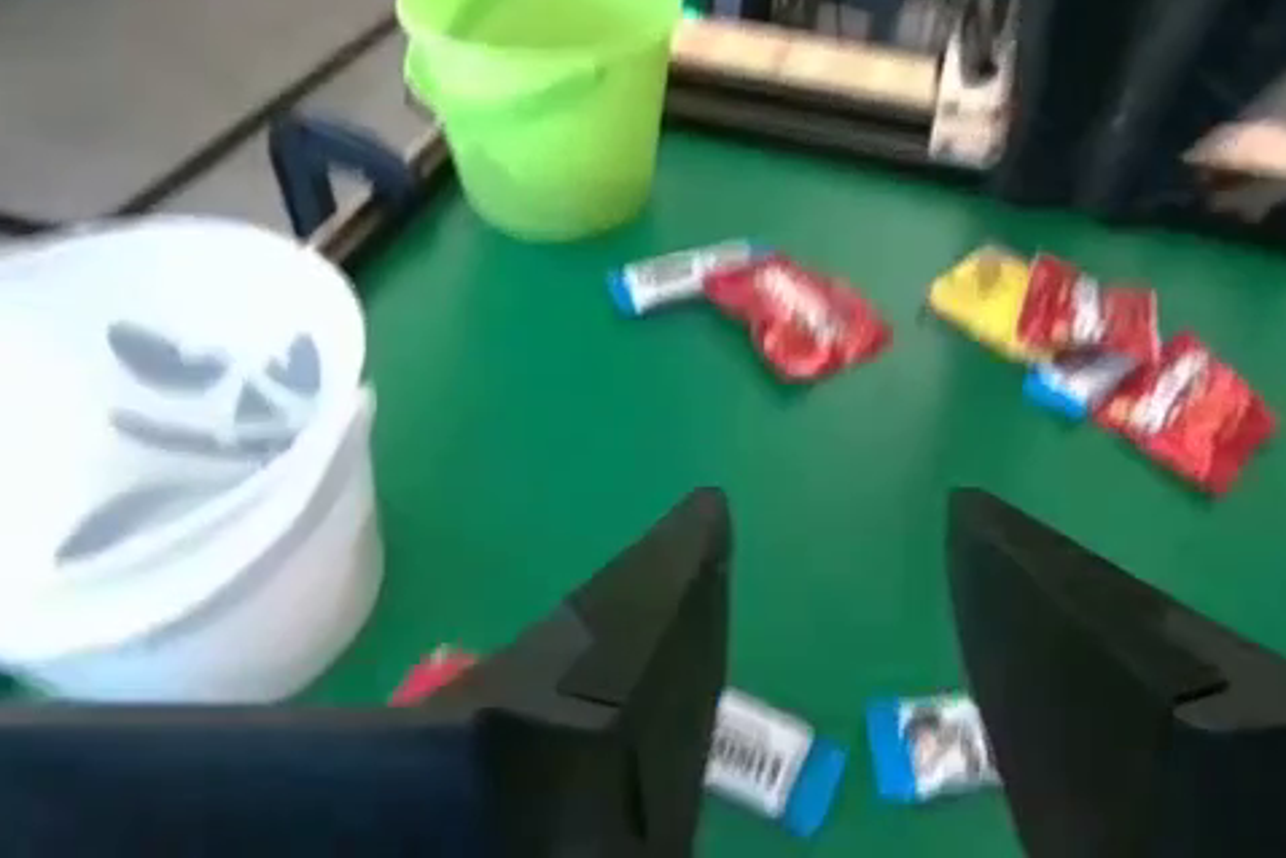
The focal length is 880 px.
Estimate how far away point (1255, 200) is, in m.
0.55
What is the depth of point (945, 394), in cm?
43.6
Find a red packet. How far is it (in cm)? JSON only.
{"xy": [821, 332], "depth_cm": 44.6}
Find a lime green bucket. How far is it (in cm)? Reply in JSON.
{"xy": [539, 20], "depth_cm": 51.9}
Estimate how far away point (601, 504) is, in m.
0.37
